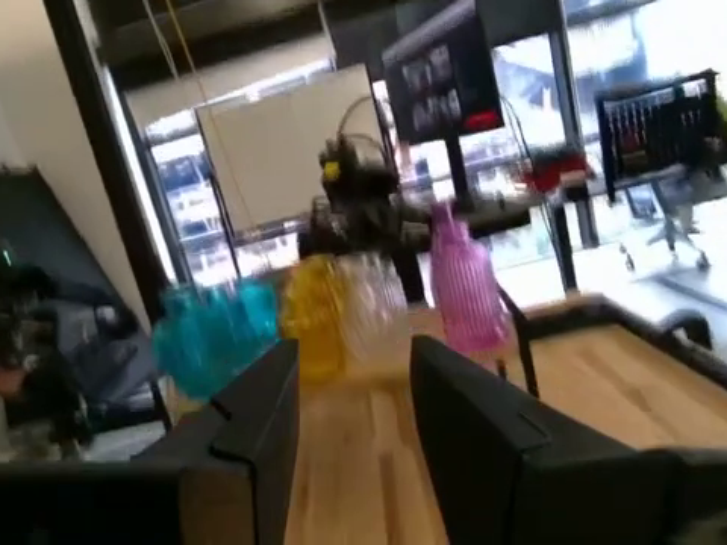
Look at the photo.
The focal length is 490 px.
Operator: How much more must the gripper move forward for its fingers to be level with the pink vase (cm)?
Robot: 36.7
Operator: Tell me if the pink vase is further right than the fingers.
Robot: Yes
